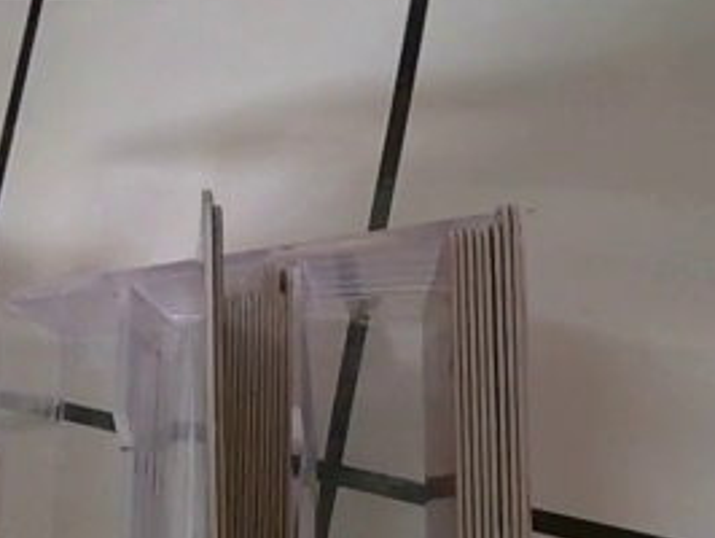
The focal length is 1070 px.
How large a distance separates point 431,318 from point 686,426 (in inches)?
1.85

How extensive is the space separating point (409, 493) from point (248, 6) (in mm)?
110

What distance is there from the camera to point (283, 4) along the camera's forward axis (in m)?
0.230

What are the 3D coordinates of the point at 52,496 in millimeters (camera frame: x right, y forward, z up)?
(-67, 226, -50)

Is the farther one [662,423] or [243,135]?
[243,135]

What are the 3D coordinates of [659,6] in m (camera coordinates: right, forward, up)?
(0.053, 0.201, 0.047)

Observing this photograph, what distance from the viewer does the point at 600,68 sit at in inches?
7.96

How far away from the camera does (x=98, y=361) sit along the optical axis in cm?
22.7

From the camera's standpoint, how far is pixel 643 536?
0.184m

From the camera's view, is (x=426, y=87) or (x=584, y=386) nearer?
(x=584, y=386)

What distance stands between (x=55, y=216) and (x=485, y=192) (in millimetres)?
100

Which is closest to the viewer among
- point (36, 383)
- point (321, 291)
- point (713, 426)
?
point (713, 426)

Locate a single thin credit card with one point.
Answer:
(211, 415)

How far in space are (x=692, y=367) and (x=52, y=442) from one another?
13.1 cm

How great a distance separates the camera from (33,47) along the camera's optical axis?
0.254 m

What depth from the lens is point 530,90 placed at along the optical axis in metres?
0.206

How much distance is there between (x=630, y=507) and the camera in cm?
18.6

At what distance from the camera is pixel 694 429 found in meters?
0.185
